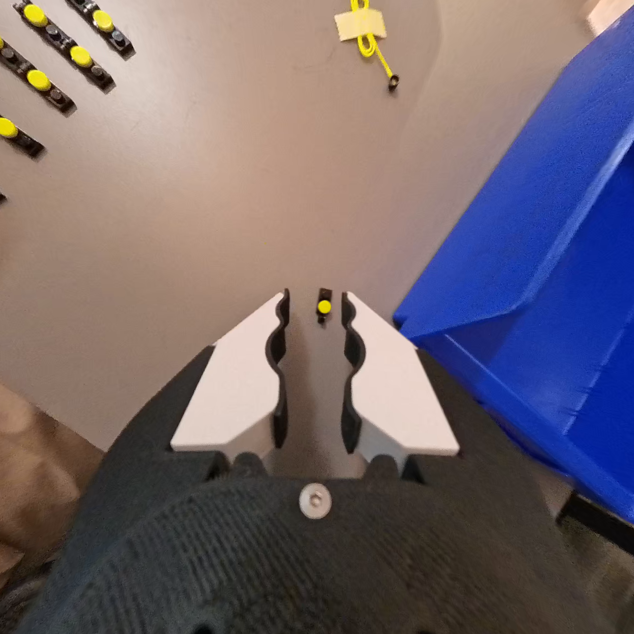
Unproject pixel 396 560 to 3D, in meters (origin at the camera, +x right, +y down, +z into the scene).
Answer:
(0.013, 0.039, 0.043)

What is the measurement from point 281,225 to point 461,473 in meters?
0.152

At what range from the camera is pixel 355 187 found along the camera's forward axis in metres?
0.177

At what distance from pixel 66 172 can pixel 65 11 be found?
0.082 meters

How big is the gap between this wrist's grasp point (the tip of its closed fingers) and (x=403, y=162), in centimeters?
11.5

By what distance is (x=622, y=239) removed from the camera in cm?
23.4

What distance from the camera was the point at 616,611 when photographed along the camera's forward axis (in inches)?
49.92

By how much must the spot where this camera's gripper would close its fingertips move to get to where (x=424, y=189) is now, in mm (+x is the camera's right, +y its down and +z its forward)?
(76, -77, 37)

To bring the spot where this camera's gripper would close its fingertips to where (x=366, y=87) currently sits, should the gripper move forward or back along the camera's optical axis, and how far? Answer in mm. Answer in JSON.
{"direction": "forward", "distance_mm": 25}

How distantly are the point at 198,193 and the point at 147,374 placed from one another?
10.8 centimetres

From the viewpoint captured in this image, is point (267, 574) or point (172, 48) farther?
point (172, 48)

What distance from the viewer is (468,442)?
6.4cm

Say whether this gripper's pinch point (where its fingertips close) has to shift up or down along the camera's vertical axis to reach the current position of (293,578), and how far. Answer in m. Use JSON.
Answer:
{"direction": "down", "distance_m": 0.055}

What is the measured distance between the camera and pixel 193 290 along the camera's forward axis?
15.5cm

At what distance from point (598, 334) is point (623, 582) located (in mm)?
2043

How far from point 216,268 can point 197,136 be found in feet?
0.250

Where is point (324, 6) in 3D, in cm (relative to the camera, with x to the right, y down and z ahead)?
(0.5, -19.8, 16.9)

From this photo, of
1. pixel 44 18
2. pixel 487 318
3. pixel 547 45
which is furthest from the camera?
pixel 547 45

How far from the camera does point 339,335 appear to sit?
0.176 metres

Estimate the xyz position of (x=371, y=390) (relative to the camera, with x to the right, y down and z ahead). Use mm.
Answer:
(16, 21, 77)

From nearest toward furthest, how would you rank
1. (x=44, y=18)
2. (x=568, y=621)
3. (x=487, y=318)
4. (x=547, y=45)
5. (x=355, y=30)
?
(x=568, y=621) < (x=487, y=318) < (x=44, y=18) < (x=355, y=30) < (x=547, y=45)

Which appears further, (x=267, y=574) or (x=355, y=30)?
(x=355, y=30)

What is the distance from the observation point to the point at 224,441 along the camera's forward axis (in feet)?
0.209

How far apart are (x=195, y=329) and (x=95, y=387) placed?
0.059m

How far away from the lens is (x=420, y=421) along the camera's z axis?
0.069m

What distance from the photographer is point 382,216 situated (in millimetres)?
182
